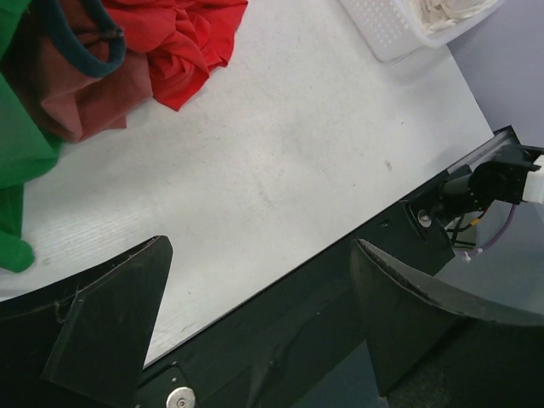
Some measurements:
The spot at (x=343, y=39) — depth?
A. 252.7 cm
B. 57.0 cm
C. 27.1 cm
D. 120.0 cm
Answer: B. 57.0 cm
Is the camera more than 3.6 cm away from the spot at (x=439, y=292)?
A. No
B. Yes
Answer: B. Yes
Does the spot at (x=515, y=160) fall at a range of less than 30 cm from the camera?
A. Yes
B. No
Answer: B. No
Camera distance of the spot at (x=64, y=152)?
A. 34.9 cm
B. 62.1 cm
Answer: A. 34.9 cm
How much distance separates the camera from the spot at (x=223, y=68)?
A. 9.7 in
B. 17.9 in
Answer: B. 17.9 in
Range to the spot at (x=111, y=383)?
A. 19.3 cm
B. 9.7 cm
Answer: B. 9.7 cm
